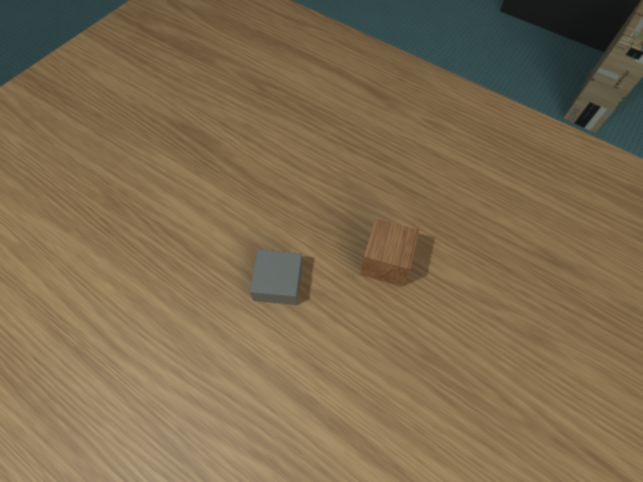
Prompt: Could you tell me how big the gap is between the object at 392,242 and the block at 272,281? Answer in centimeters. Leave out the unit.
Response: 5.2

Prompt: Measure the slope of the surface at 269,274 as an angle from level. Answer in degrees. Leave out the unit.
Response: 0

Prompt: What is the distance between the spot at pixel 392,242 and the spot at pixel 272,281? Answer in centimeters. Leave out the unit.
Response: 10.5

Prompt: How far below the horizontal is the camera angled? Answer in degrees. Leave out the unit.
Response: 62

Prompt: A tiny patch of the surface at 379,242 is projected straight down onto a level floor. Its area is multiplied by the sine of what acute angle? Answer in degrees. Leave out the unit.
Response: 90

